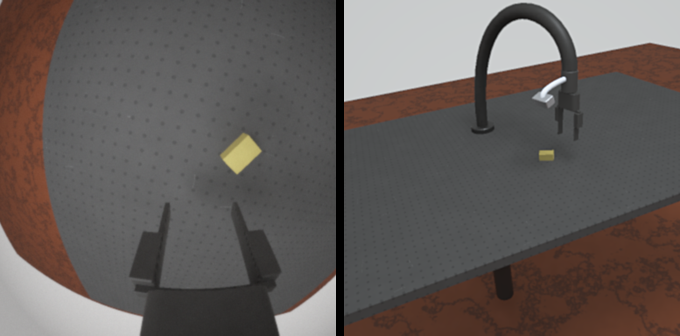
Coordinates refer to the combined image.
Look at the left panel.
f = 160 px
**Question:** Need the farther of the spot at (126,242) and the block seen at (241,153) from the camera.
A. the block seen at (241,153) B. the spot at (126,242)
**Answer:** B

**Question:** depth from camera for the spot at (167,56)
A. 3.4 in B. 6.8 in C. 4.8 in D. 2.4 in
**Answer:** B

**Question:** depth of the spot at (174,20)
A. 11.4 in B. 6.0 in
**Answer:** B

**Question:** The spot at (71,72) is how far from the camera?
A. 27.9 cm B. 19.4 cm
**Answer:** B

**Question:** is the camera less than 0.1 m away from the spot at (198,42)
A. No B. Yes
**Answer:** A

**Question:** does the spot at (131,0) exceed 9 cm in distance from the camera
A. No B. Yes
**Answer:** B

